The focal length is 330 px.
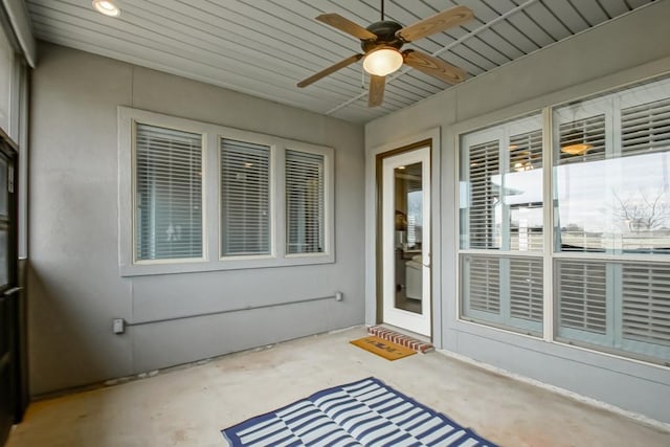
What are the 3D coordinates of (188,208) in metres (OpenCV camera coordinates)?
(-1.57, -0.16, 3.54)

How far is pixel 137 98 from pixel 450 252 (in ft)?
12.0

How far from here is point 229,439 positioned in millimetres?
2197

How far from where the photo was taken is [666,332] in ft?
7.79

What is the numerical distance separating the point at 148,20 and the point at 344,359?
3592mm

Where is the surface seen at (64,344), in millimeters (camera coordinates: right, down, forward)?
(-2352, 1055, 2857)

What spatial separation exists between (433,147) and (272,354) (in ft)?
10.1

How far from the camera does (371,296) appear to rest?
4855 millimetres

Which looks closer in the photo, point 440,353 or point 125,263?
point 125,263

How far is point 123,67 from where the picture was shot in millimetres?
3145

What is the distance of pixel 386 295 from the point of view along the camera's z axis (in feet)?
15.4

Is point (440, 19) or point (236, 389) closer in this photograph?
point (440, 19)

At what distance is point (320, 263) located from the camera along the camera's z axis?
14.7 ft

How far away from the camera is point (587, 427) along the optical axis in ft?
7.60

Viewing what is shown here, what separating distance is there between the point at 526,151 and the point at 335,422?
2.93m

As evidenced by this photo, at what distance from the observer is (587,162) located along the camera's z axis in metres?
2.77

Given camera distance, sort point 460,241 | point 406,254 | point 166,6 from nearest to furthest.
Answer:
point 166,6 → point 460,241 → point 406,254

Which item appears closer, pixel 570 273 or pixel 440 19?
pixel 440 19

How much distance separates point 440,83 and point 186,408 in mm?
3963

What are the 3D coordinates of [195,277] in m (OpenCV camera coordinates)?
(-1.50, 0.58, 3.52)

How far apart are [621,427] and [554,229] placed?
1.52 metres

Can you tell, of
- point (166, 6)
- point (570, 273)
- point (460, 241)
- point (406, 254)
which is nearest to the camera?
point (166, 6)

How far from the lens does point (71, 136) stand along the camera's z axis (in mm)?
2922
